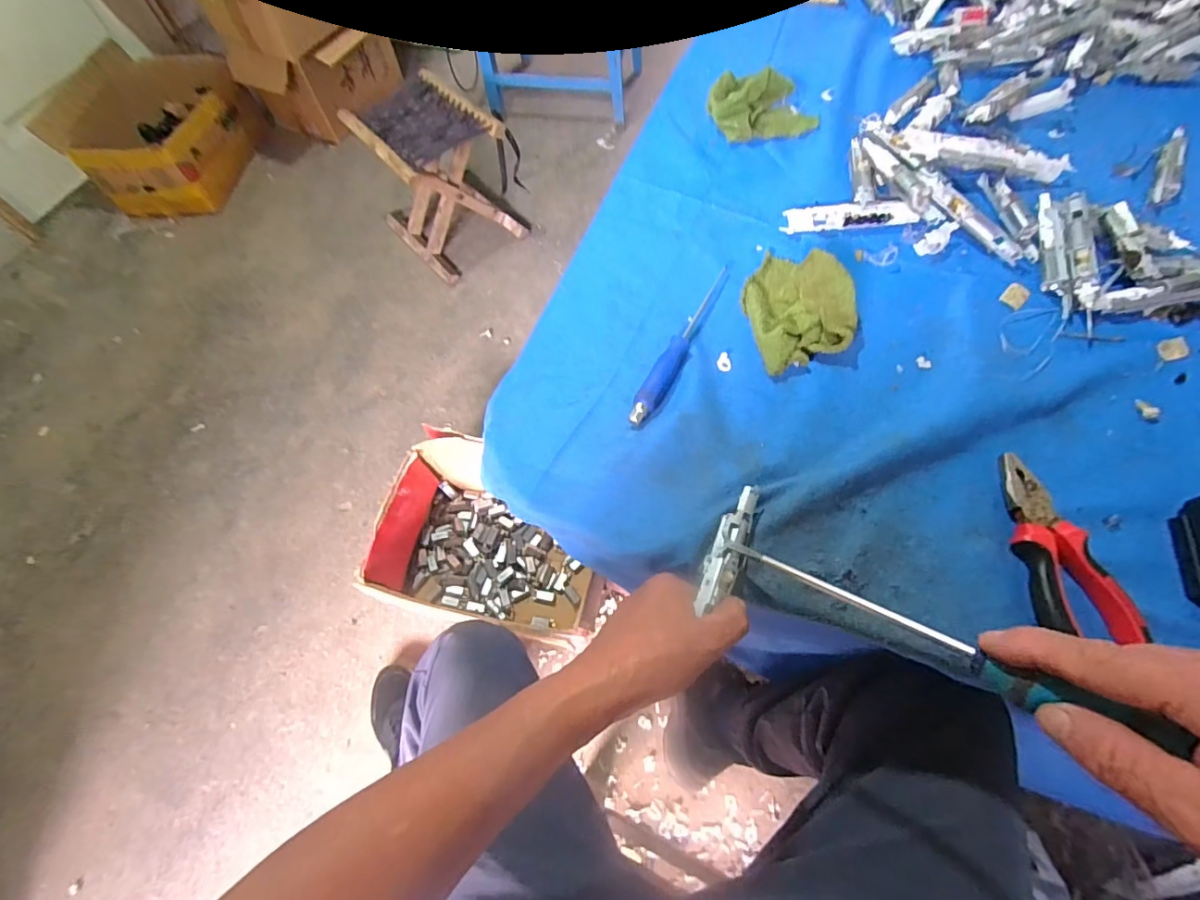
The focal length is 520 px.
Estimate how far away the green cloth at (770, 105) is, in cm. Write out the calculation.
Edges: (717, 128), (818, 118)
True size ≈ 11.2 cm
Size in the image = sqrt((818 - 717)^2 + (128 - 118)^2) = 101 px
Depth = focal length * true size / size in the image = 520 * 11.2 / 101 = 57.7 cm
